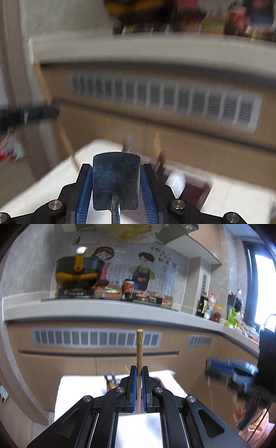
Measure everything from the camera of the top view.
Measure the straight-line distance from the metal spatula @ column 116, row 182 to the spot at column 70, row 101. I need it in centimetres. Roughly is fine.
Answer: ~61 cm
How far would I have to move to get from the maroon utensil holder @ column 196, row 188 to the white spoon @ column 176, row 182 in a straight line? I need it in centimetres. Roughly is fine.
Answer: ~4 cm
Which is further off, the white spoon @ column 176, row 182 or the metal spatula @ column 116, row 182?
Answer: the white spoon
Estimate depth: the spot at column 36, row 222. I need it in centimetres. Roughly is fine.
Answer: ~6 cm
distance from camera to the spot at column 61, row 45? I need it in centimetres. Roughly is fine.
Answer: ~56 cm
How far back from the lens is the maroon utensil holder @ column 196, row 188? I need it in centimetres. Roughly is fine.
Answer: ~30 cm
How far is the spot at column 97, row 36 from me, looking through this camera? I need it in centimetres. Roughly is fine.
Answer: ~91 cm
